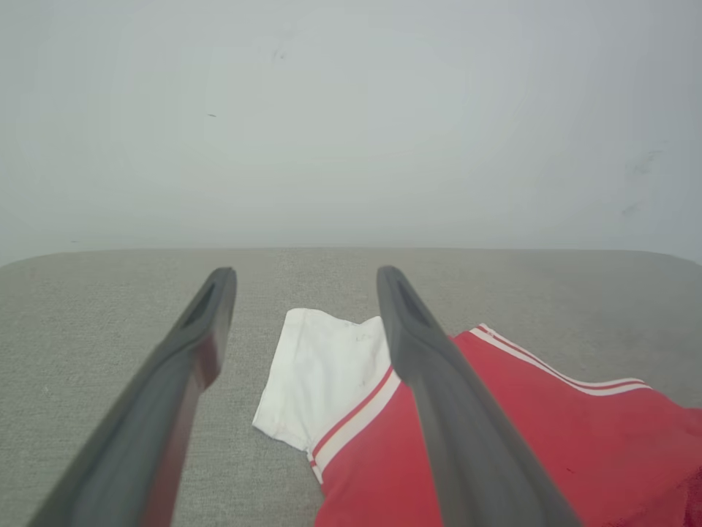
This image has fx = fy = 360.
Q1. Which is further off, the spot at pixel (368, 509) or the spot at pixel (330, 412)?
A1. the spot at pixel (330, 412)

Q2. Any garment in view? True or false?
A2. true

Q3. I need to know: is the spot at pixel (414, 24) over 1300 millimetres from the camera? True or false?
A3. false

